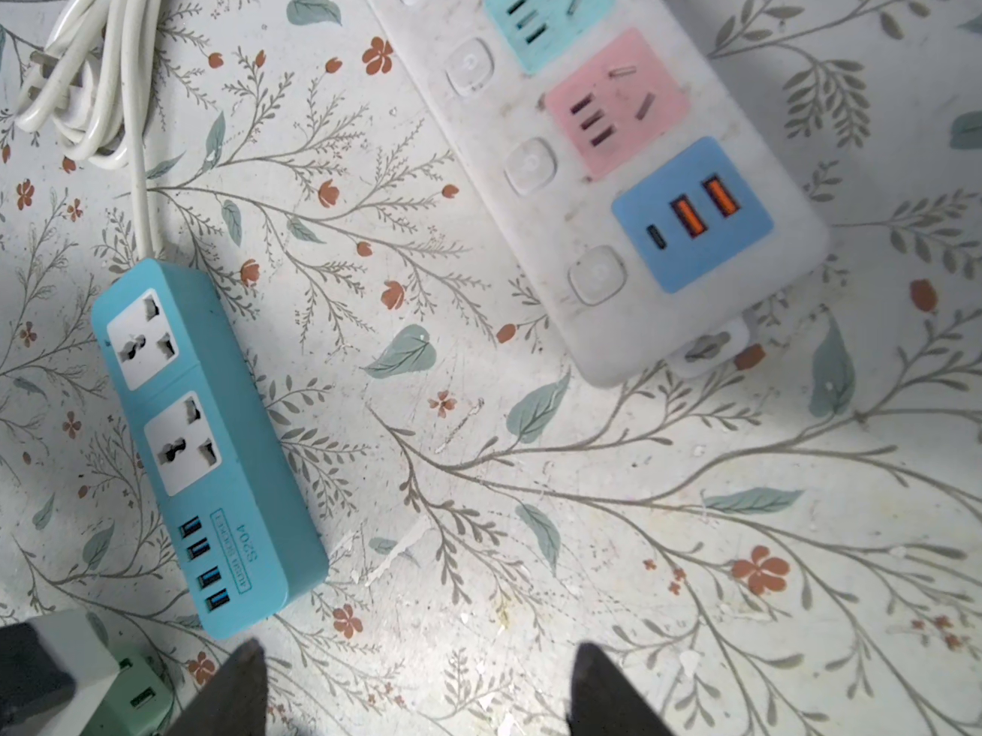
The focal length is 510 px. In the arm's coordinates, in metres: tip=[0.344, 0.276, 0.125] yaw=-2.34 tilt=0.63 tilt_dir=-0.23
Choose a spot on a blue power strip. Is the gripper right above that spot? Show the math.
Blue power strip: at (252, 557)
Going straight down, the gripper lands at: (514, 535)
Offset right in the image ≈ -0.103 m
Offset up in the image ≈ -0.010 m
Image right, in the arm's axes = (cos(yaw), sin(yaw)) = (cos(-2.34), sin(-2.34)) = (-0.696, -0.718)
Image up, in the arm's axes = (-sin(yaw), cos(yaw)) = (0.718, -0.696)
Move = offset right · image right + offset up · image up = -0.103 · (-0.696, -0.718) + (-0.010) · (0.718, -0.696) = (0.065, 0.081) m
New position = tip + move = (0.344, 0.276) + (0.065, 0.081) = (0.409, 0.357) m
Distance to move = √(0.065² + 0.081²) = 0.104 m
Lined up (within 0.02 m)? 0.104 ≥ 0.02, so no
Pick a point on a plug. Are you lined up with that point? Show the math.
Plug: at (618, 104)
Going straight down, the gripper lands at: (514, 535)
Offset right in the image ≈ 0.042 m
Offset up in the image ≈ 0.138 m
Image right, in the arm's axes = (cos(yaw), sin(yaw)) = (cos(-2.34), sin(-2.34)) = (-0.696, -0.718)
Image up, in the arm's axes = (-sin(yaw), cos(yaw)) = (0.718, -0.696)
Move = offset right · image right + offset up · image up = 0.042 · (-0.696, -0.718) + 0.138 · (0.718, -0.696) = (0.070, -0.126) m
New position = tip + move = (0.344, 0.276) + (0.070, -0.126) = (0.414, 0.150) m
Distance to move = √(0.070² + (-0.126)²) = 0.144 m
Lined up (within 0.02 m)? 0.144 ≥ 0.02, so no
